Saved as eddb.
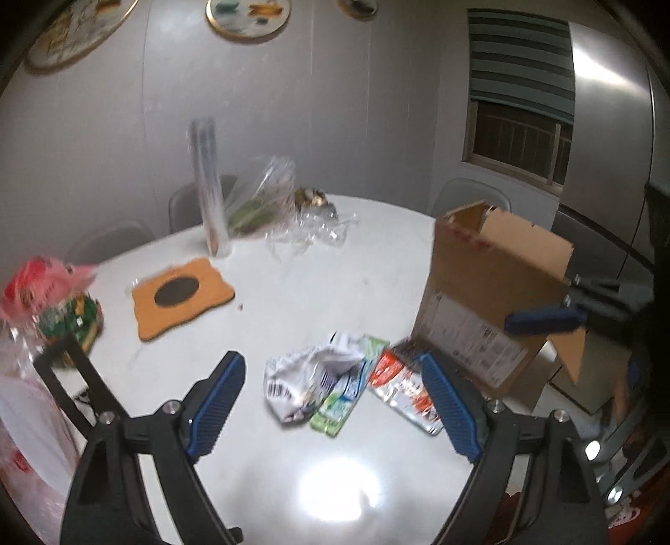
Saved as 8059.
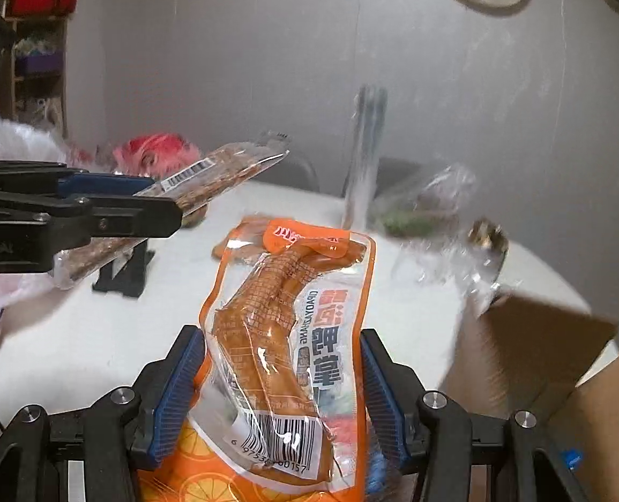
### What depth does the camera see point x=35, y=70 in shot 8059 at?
34 inches

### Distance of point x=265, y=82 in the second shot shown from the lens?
47 inches

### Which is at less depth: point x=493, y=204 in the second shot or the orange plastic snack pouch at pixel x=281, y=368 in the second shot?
the orange plastic snack pouch at pixel x=281, y=368 in the second shot

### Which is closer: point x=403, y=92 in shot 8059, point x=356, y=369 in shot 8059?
point x=356, y=369 in shot 8059

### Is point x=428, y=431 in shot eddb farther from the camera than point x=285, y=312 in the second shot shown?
yes

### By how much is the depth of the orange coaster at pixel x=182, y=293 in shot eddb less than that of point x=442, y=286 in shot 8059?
5 inches

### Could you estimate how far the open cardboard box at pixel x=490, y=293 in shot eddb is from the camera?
8 inches

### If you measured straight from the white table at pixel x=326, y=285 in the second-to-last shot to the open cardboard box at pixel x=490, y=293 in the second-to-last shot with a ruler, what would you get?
11 inches

